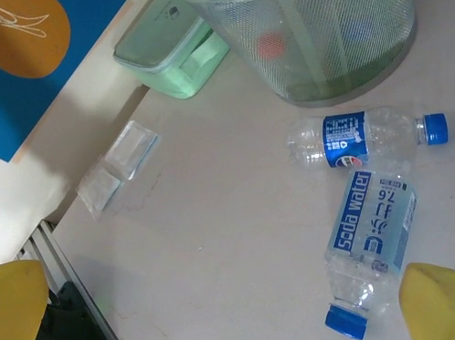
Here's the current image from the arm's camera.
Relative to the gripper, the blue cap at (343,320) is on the right.
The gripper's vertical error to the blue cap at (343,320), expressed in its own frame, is 18.8 cm down.
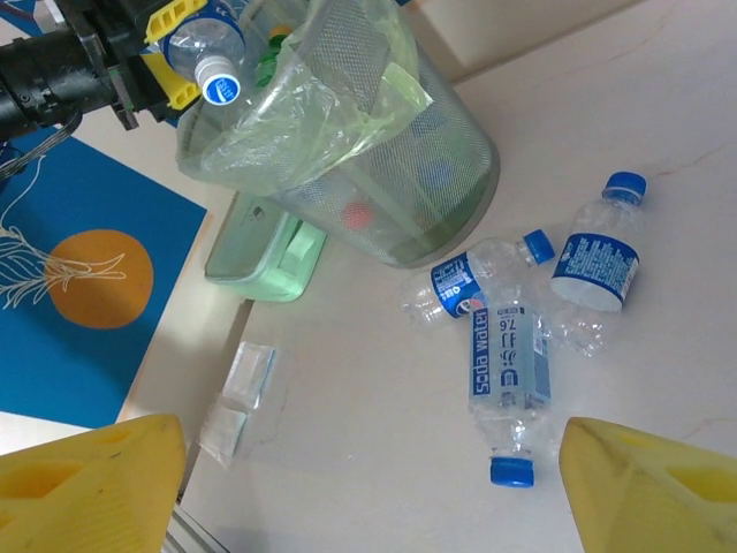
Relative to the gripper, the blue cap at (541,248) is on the right.
